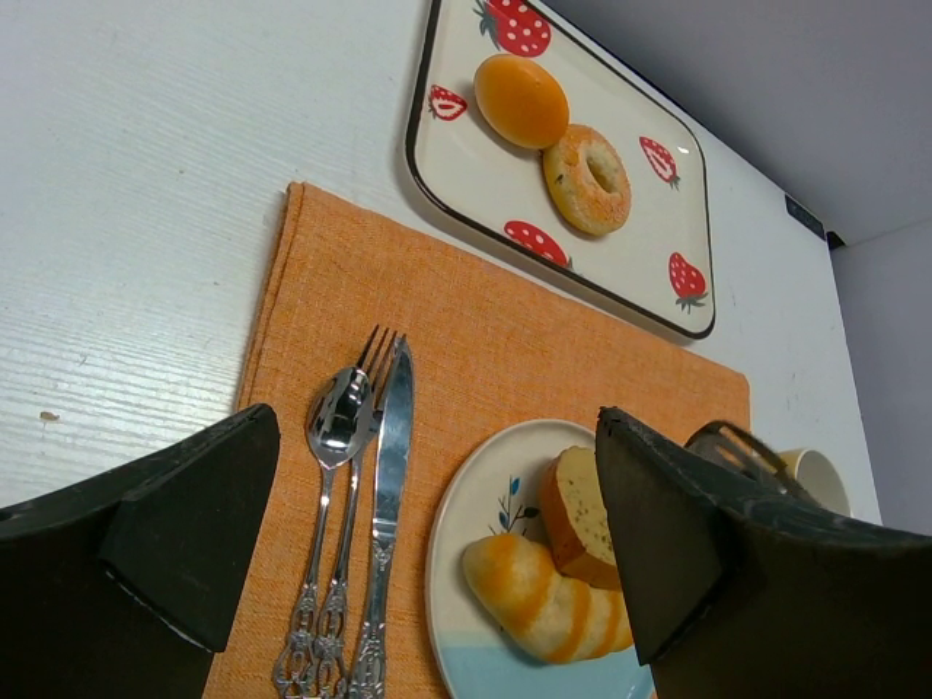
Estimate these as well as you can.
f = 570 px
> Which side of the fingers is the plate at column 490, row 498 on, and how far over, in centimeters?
2.7 centimeters to the right
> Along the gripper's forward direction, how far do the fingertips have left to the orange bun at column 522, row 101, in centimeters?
34.6 centimeters
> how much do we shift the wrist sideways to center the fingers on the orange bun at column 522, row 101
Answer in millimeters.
54 millimeters to the right
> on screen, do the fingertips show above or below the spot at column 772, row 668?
above
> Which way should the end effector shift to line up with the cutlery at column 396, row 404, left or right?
left
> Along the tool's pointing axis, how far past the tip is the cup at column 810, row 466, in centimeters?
12.4 centimeters
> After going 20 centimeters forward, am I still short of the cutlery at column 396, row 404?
no
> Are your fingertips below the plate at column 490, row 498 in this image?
no
